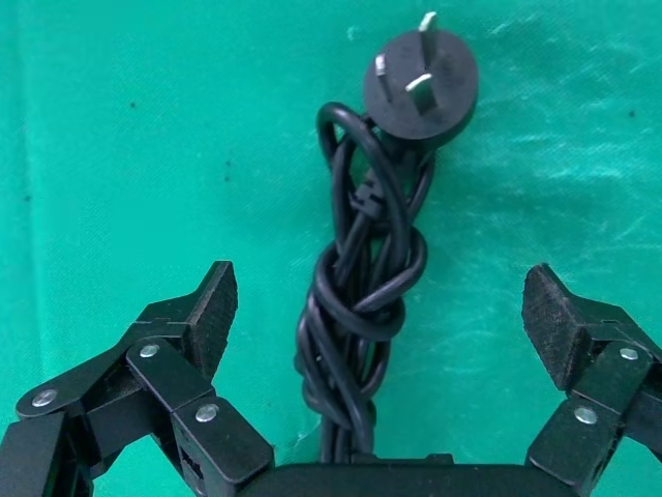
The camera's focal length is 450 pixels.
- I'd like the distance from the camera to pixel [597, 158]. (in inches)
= 5.5
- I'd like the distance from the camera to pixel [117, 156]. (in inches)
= 7.2
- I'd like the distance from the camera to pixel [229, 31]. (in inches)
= 6.4
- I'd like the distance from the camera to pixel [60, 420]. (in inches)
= 3.4
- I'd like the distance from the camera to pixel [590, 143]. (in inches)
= 5.5
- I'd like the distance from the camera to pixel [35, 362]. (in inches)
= 8.5
